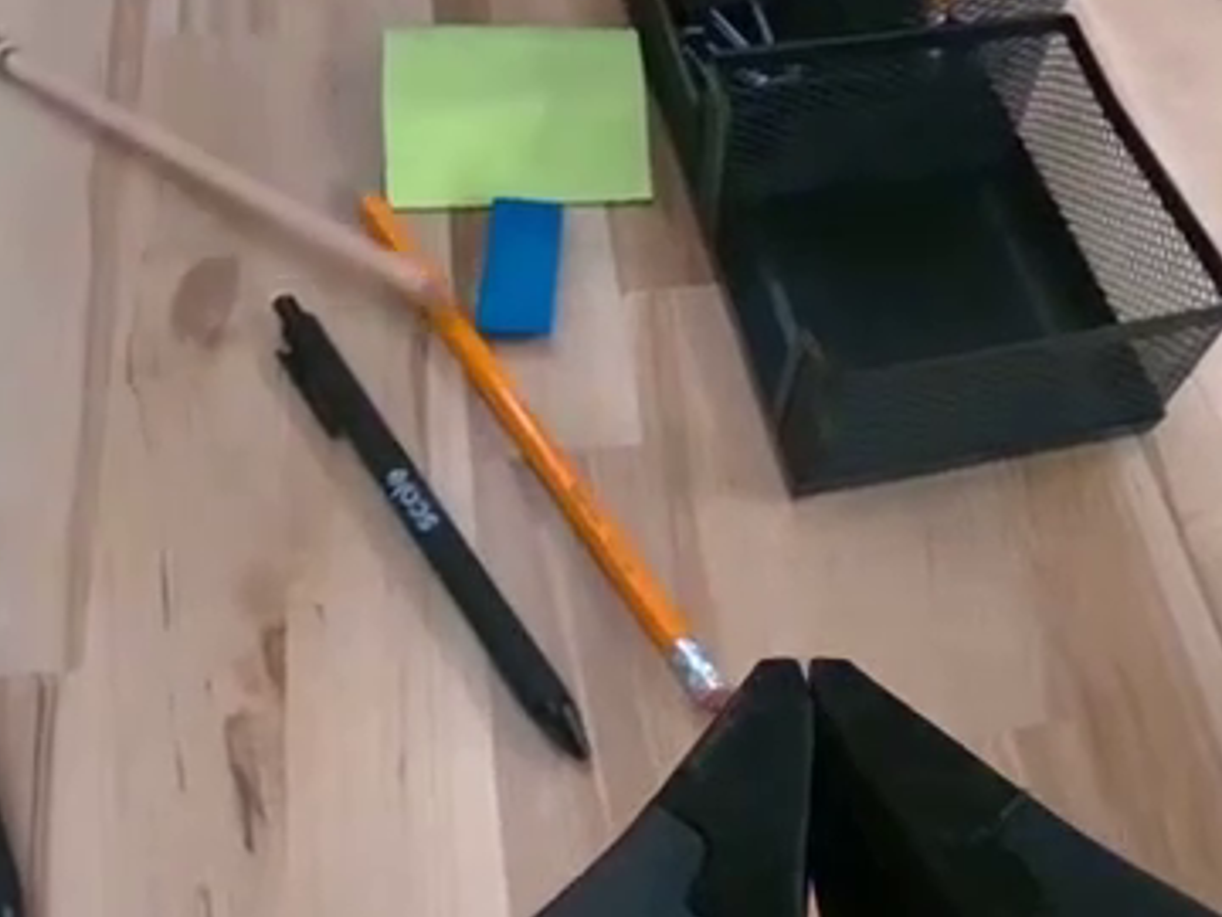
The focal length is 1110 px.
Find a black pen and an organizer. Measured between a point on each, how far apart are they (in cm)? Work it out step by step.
Black pen: at (320, 371), depth ≈ 27.6 cm
Organizer: at (982, 286), depth ≈ 31.5 cm
Gap in the image plane ≈ 17.7 cm
Depth gap = 31.5 − 27.6 = 3.9 cm
Straight-line distance = √(gap in the image plane² + depth gap²) = √(17.7² + 3.9²) = 18.1 cm
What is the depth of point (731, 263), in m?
0.305
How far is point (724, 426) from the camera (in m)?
0.286
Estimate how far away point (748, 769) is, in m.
0.079
